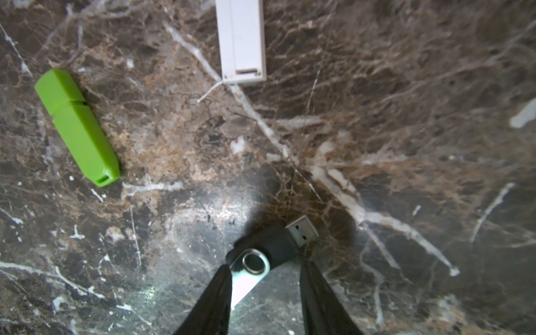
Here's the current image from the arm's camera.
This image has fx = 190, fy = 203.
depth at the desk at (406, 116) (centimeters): 7.7
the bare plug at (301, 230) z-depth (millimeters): 95
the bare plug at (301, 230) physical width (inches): 0.5
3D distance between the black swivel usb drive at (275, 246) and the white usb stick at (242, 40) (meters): 0.087
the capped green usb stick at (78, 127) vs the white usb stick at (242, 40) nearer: white usb stick
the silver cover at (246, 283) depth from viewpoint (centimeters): 9.7
